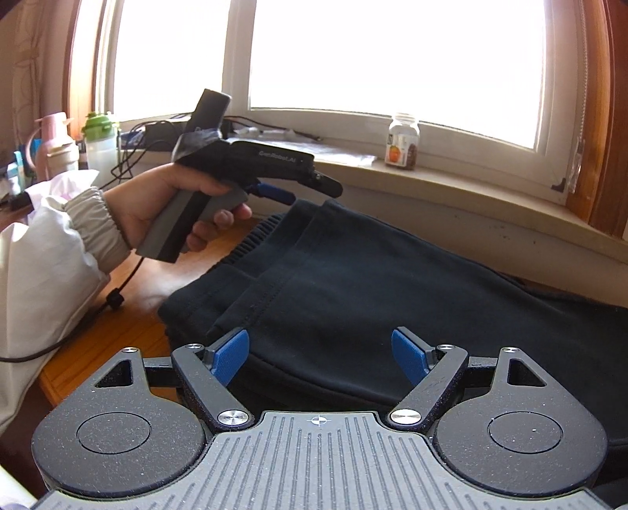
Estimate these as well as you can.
Q1. What depth does the camera see pixel x=142, y=209 at? Use millimeters. Roughly is fine.
A1. ~248mm

Q2. Between pixel x=140, y=152 and pixel x=137, y=445, which is nearer the lens?
A2. pixel x=137, y=445

Q3. How far back is pixel x=322, y=100 relative to pixel x=526, y=95, as seen by the camera? Use millimeters. Roughly is fine.
A3. ~171mm

